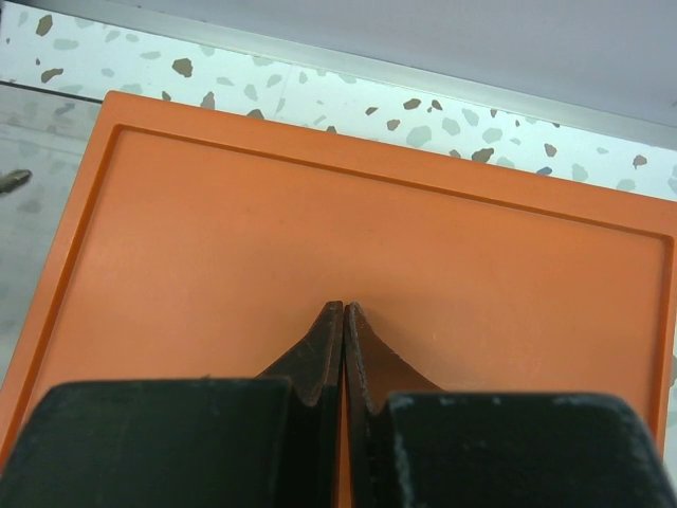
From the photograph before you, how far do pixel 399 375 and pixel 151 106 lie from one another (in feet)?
0.48

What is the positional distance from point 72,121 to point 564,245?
1.192 ft

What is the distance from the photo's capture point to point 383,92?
1.067ft

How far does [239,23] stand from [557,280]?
330 mm

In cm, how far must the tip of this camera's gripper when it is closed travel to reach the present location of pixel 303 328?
1.6

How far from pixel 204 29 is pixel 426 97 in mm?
196

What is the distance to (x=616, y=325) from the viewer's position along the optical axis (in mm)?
146

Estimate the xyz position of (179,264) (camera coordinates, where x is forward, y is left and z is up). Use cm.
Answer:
(15.7, 6.3, -0.1)

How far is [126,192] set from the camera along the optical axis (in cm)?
16.2

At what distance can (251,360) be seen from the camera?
150 mm

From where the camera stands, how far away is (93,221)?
0.16 metres

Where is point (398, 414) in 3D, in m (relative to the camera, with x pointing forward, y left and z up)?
(0.032, -0.004, -0.012)

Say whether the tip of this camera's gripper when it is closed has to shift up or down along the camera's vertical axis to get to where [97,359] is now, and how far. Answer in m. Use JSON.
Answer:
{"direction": "down", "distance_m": 0.018}

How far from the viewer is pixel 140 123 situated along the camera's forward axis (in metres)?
0.16

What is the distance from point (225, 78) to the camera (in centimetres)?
33.1

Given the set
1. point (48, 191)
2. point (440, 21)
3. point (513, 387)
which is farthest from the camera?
point (48, 191)

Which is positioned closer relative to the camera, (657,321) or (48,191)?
(657,321)

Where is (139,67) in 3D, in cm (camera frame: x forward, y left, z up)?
(33.6, 17.0, 15.8)

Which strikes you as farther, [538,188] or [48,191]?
[48,191]

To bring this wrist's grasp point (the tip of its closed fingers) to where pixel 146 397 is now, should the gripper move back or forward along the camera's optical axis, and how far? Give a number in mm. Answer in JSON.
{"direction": "back", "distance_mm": 117}

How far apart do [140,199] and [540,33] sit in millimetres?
275

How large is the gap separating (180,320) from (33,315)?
2.15 inches

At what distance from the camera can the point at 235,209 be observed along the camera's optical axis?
16.0 centimetres

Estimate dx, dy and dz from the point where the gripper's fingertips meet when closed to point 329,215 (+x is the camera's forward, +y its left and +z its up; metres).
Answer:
(0.009, 0.005, 0.035)

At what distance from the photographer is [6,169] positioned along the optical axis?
323 millimetres

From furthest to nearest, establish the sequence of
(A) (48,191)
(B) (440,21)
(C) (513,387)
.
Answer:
(A) (48,191) → (B) (440,21) → (C) (513,387)
